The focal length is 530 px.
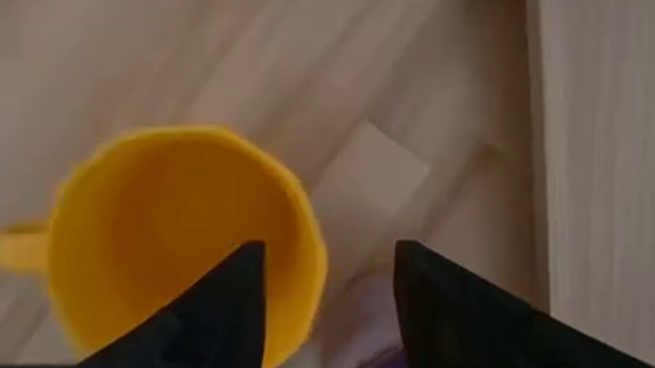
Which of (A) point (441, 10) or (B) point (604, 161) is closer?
(B) point (604, 161)

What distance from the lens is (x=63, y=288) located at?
14.4 cm

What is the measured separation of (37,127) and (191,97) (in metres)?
0.07

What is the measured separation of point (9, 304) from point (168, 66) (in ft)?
0.45

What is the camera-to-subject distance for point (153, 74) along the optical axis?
234 millimetres

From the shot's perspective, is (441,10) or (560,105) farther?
(441,10)

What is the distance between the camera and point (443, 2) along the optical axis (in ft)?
0.80

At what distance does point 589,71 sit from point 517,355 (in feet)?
0.57

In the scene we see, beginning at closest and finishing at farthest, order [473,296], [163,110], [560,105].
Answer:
[473,296]
[560,105]
[163,110]

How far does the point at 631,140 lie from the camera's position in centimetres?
21.5

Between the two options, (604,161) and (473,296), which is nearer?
(473,296)

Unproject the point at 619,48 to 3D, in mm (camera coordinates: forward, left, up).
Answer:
(209, -111, 52)

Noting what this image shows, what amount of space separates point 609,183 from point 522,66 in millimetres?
68

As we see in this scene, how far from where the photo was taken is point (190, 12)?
0.23m

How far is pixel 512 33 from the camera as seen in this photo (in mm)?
250

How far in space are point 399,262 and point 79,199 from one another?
9.7 cm

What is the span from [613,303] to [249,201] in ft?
0.50

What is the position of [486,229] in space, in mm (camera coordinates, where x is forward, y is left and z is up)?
(263, -76, -22)

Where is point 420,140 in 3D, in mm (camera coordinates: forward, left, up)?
(252, -43, 20)

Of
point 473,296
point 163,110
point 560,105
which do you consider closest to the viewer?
point 473,296

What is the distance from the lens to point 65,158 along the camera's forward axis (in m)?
0.23

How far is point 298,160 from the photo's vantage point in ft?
0.81

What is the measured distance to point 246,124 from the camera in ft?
0.79
